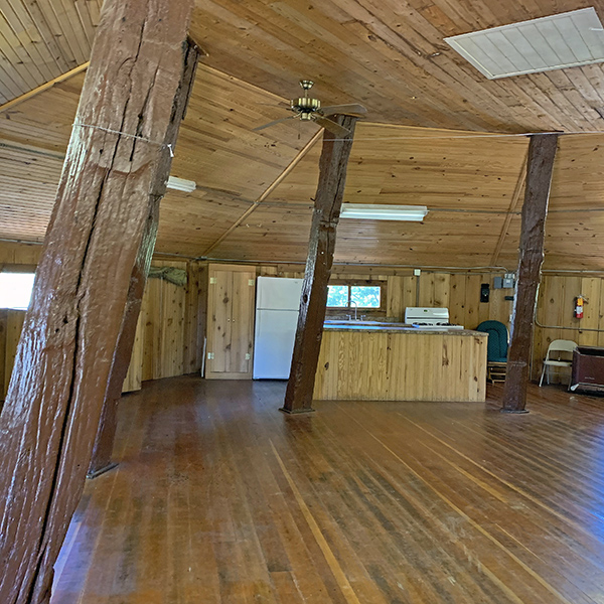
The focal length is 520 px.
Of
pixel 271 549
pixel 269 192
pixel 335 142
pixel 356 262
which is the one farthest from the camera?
pixel 356 262

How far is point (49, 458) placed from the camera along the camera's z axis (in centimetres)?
145

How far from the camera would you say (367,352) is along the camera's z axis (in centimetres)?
657

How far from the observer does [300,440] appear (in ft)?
15.5

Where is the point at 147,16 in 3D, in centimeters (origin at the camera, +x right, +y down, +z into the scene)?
(-46, -84, 154)

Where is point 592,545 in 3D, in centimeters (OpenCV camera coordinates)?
(163, 136, 292)

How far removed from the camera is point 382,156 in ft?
20.3

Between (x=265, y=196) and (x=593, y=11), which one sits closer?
(x=593, y=11)

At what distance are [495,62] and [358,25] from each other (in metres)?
1.13

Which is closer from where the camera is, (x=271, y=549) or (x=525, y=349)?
(x=271, y=549)

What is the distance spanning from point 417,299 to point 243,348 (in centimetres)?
308

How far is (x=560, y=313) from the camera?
8430 mm

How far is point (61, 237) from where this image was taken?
4.87ft

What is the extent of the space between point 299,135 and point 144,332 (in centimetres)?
318

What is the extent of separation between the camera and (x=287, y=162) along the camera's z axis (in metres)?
6.13

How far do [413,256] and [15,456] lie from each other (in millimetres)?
7402

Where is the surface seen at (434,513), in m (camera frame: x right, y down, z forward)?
(0.83, 1.33, 3.28)

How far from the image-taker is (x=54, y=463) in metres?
1.45

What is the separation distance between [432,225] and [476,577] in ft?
18.6

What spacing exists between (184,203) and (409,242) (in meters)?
3.43

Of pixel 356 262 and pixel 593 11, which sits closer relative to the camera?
pixel 593 11

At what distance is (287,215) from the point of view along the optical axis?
23.6ft

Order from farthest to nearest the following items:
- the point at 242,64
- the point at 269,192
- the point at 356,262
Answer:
1. the point at 356,262
2. the point at 269,192
3. the point at 242,64
